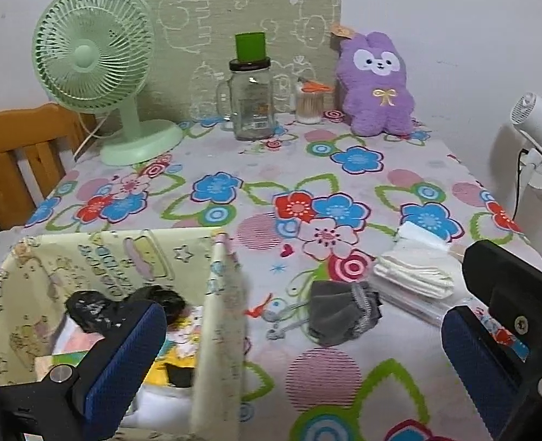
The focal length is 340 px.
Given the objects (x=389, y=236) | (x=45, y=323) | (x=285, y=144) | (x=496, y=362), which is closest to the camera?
(x=496, y=362)

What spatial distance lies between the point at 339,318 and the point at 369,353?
4.2 centimetres

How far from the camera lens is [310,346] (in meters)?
0.260

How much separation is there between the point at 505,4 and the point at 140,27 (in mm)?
776

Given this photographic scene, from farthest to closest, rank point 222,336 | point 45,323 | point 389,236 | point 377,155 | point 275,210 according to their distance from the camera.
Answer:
point 377,155
point 275,210
point 389,236
point 45,323
point 222,336

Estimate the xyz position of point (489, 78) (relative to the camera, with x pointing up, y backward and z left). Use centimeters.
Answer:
(34.5, -63.1, -52.3)

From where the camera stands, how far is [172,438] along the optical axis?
0.392 ft

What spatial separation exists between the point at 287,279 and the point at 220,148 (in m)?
0.322

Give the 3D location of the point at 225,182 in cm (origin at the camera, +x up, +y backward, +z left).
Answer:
(5.3, -47.1, 6.6)

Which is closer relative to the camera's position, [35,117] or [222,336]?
[222,336]

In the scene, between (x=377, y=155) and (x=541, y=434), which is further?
(x=377, y=155)

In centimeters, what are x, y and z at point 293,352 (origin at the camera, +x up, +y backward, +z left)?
(-10.7, -25.7, -1.7)

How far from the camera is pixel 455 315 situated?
96 millimetres

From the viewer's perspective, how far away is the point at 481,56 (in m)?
0.601

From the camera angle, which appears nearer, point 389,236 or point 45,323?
point 45,323

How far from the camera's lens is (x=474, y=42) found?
58.2cm

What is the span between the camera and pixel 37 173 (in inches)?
28.42

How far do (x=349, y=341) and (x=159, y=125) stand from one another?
1.828 ft

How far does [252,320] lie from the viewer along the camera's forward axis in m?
0.286

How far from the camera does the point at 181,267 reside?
24.7 centimetres

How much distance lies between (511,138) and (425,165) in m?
0.505

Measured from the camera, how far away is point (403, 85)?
55.2 centimetres

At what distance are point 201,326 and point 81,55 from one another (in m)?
0.437
